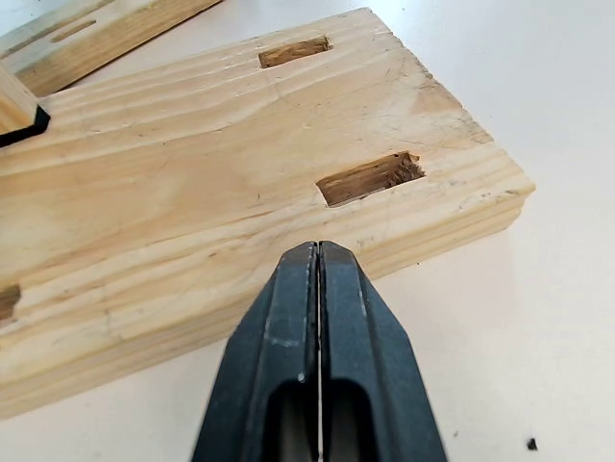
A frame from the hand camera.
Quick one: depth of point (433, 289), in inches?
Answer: 4.7 inches
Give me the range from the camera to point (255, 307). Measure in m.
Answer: 0.067 metres
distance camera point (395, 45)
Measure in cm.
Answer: 15.9 centimetres
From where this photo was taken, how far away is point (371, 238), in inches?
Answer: 4.1 inches
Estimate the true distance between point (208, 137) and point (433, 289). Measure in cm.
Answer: 12.0 centimetres
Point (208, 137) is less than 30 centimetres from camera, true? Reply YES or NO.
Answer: YES
